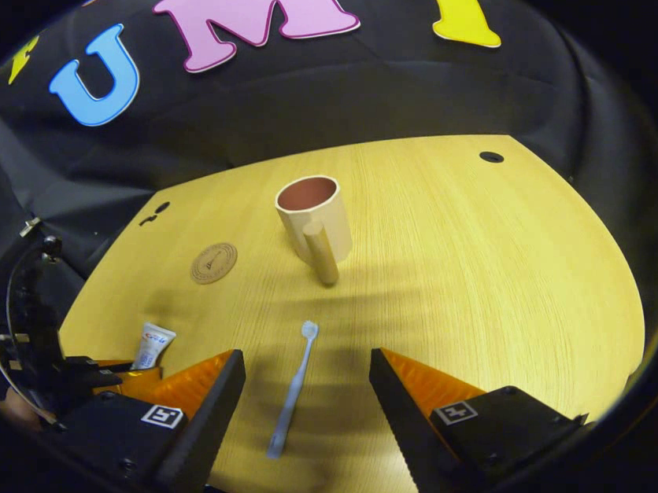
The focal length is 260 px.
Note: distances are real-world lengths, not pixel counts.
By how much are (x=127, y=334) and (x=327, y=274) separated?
355mm

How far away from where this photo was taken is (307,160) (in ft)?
1.892

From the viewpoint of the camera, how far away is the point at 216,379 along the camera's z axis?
0.331 feet

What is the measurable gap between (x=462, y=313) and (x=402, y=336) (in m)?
0.071

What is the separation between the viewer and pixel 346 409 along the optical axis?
0.192 meters

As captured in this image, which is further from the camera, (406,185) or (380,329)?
(406,185)

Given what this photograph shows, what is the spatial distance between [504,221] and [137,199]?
998mm

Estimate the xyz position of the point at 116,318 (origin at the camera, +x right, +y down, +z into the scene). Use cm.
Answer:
(-38.4, 15.5, 32.7)

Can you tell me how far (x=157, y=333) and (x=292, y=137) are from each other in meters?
0.545

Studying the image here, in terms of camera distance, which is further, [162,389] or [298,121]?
[298,121]

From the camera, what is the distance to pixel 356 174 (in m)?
0.478

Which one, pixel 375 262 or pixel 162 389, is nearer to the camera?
pixel 162 389

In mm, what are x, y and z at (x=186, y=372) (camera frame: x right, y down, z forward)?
(-73, 76, 102)

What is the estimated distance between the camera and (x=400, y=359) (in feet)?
0.419

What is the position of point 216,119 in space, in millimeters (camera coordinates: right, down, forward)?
(-255, -339, 483)

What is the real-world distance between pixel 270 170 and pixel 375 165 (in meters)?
0.257

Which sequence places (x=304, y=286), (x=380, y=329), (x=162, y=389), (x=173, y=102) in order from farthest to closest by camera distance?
(x=173, y=102) → (x=304, y=286) → (x=380, y=329) → (x=162, y=389)

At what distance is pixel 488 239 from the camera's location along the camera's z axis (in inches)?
11.59

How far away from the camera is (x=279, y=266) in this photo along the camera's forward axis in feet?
1.147

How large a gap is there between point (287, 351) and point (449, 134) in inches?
24.88

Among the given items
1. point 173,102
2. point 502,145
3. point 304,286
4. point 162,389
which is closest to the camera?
point 162,389

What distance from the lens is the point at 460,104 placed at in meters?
0.446

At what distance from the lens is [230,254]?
1.285 ft
